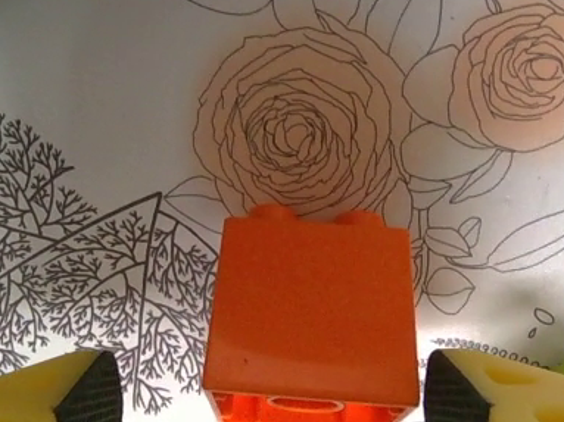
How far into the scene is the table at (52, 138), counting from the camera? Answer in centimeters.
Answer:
In this image, the depth of the table at (52, 138) is roughly 10.7 cm.
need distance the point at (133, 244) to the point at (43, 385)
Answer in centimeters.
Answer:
In the real scene, the point at (133, 244) and the point at (43, 385) are separated by 3.8 cm, point to point.
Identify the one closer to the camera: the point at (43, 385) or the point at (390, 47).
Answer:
In this photo, of the point at (43, 385) and the point at (390, 47), the one closer to the camera is the point at (43, 385).
